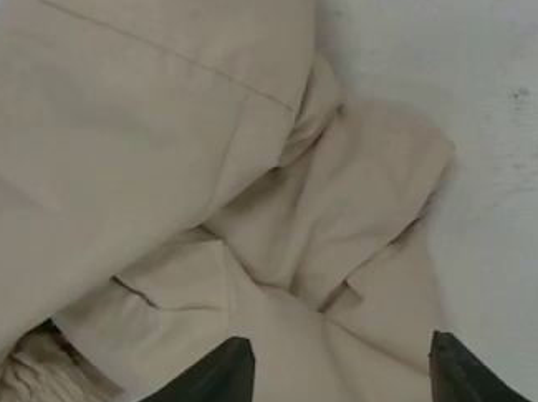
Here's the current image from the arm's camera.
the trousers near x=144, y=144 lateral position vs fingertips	3.5 inches left
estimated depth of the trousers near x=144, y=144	11.1 inches
